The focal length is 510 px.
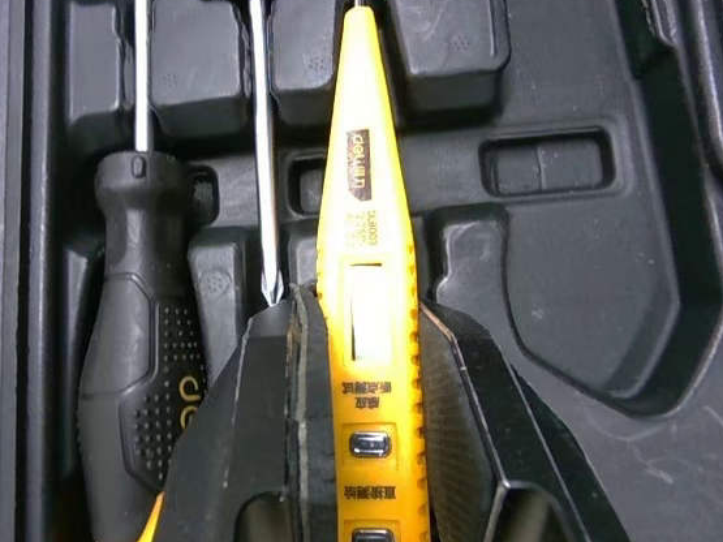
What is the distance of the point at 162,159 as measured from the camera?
10.5cm

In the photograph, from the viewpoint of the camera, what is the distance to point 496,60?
0.330ft

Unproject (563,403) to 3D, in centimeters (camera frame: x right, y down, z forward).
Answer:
(3.7, 2.4, 9.5)

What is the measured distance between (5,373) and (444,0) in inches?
4.45

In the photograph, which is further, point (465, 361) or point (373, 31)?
point (373, 31)

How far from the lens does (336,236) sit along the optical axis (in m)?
0.094

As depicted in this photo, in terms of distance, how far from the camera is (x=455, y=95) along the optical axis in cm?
10.5

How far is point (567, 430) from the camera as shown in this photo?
0.064 meters

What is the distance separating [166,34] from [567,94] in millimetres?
88

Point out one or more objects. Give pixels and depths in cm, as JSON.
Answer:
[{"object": "screwdrivers", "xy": [136, 360], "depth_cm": 9.4}, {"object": "yellow tester pen", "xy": [369, 308], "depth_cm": 9.1}]

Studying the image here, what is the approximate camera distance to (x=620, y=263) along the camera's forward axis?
0.105m

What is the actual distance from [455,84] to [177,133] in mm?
60

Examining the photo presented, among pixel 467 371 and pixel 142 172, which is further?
pixel 142 172

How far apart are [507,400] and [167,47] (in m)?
0.099

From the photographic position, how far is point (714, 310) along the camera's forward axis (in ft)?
0.317

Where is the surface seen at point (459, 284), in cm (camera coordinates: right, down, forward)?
(1.9, 0.3, 9.9)

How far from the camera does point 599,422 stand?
0.310 ft
